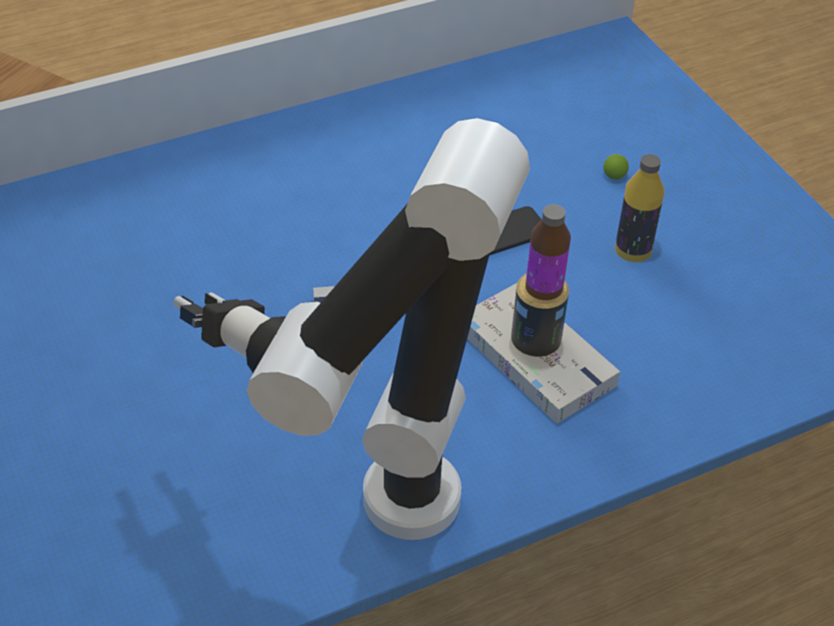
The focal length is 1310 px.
Can you tell how far the can at (537, 322) is from the camera? Roughly is fine. Use a full sentence. Answer: From the lens, the can at (537, 322) is about 6 feet away.
What's the straight distance from the can at (537, 322) over to pixel (106, 107)? Roughly is fine. Use a full sentence. Answer: The segment joining the can at (537, 322) and pixel (106, 107) has a length of 3 feet.
Depth of the box at (544, 376) from the viewer? Roughly is fine. Use a full sentence. Answer: The box at (544, 376) is at a depth of 6 feet.
Is distance camera to pixel (747, 499) smaller than 16 feet? Answer: yes
Estimate the distance between the camera and the bottle at (548, 255). Roughly is fine. Use a full sentence. Answer: From where the picture was taken, the bottle at (548, 255) is about 6 feet away.
Depth of pixel (311, 615) from the viewer? Roughly is fine. Use a full sentence. Answer: Pixel (311, 615) lies at roughly 5 feet from the camera.
Find the distance between pixel (106, 107) and the camera. Roughly is fine. Use a full sentence. Answer: From where the picture was taken, pixel (106, 107) is about 7 feet away.
Give me the range from the camera to pixel (200, 21). Roughly is fine. Use a full sentence. Answer: In camera coordinates, pixel (200, 21) has a depth of 12 feet.
